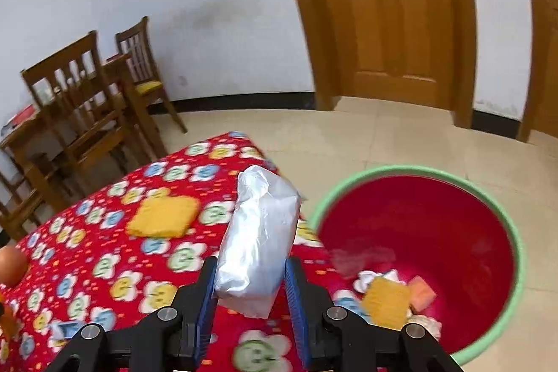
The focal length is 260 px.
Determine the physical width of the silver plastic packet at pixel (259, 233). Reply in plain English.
A gripper closing on the silver plastic packet at pixel (259, 233) needs an opening of about 2.9 cm.
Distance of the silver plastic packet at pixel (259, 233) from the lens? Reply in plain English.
The camera is separated from the silver plastic packet at pixel (259, 233) by 10.6 cm.
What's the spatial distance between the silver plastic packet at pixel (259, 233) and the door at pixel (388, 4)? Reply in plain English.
The distance of the silver plastic packet at pixel (259, 233) from the door at pixel (388, 4) is about 164.2 cm.
